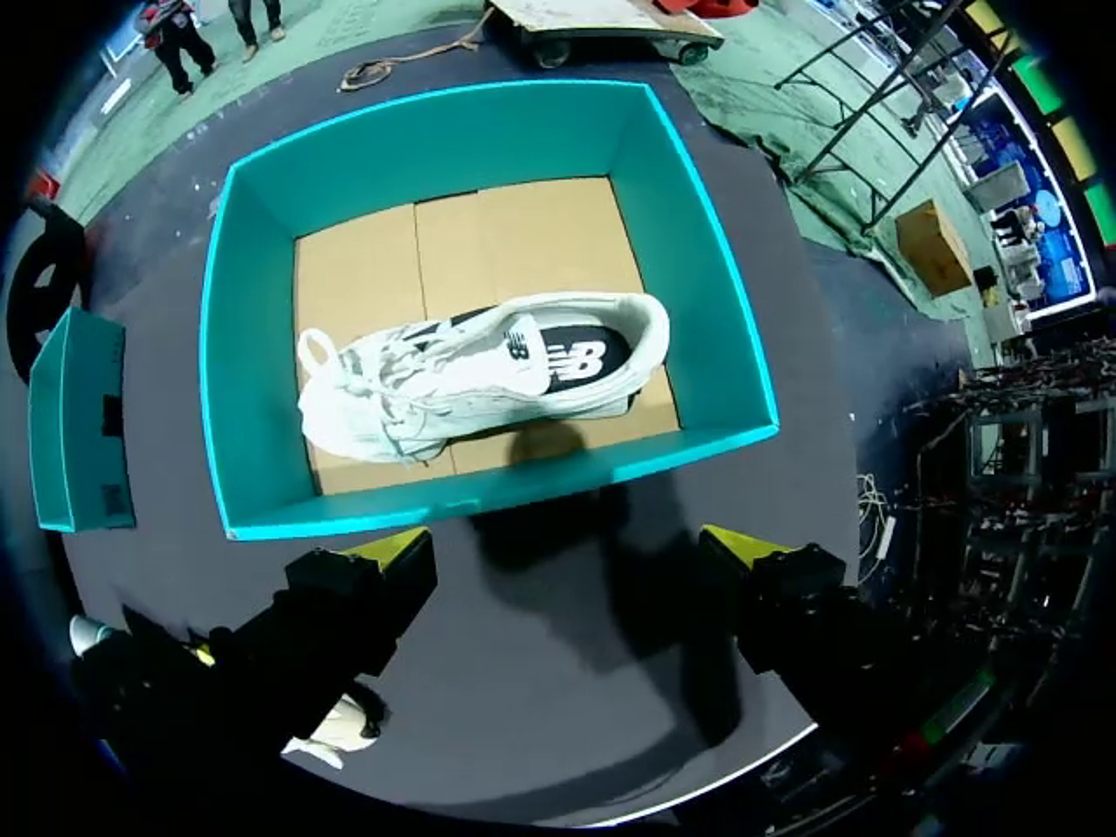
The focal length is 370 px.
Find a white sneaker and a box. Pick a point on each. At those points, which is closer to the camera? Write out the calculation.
White sneaker: at (405, 391), depth ≈ 23.1 cm
Box: at (501, 149), depth ≈ 27.9 cm
Comparison: 23.1 < 27.9
Closer: white sneaker
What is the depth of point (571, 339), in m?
0.282
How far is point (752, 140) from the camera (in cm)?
133.3
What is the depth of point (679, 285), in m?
0.285
